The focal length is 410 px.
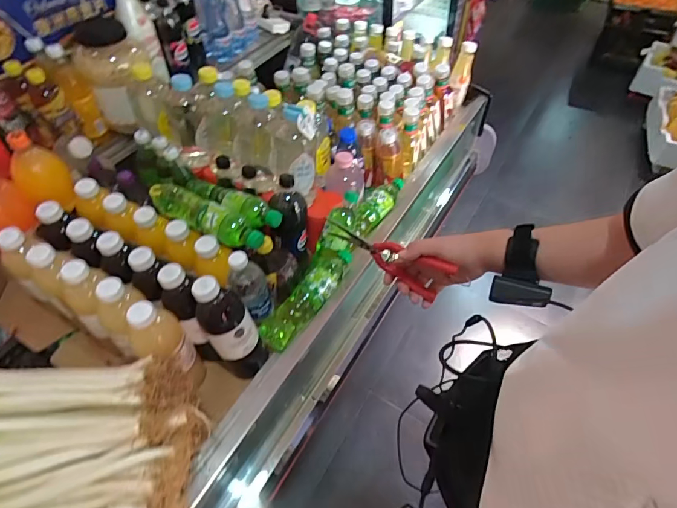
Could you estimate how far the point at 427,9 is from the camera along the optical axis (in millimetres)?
1995

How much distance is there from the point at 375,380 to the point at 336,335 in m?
0.64

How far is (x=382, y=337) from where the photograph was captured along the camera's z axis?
158.4cm

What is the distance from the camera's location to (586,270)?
19.61 inches

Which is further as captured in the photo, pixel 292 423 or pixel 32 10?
pixel 32 10

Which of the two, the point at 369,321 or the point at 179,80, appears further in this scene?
the point at 369,321

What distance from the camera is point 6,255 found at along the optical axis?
0.77m

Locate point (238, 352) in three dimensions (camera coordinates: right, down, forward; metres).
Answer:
(-0.179, 0.176, 0.727)

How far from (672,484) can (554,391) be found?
127mm

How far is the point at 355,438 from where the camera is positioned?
4.830 ft

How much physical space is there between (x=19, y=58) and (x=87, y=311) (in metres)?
0.72

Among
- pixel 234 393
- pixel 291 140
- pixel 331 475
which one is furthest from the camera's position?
pixel 331 475

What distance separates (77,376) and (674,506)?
0.72 metres

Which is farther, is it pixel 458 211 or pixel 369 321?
pixel 458 211

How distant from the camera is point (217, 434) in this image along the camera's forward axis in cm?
69.3

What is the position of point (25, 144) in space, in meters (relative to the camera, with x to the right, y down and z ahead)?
(-0.604, -0.211, 0.781)

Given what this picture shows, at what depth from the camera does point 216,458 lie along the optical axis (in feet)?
2.21

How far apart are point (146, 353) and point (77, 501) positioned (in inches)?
8.44

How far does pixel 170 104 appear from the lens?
97.6 centimetres

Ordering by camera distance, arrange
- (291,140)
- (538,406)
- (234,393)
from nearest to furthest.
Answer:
(538,406) → (291,140) → (234,393)

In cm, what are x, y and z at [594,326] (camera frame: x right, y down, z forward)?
(18.8, 5.3, 30.4)

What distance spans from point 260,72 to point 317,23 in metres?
0.32

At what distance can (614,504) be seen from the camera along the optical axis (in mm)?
222
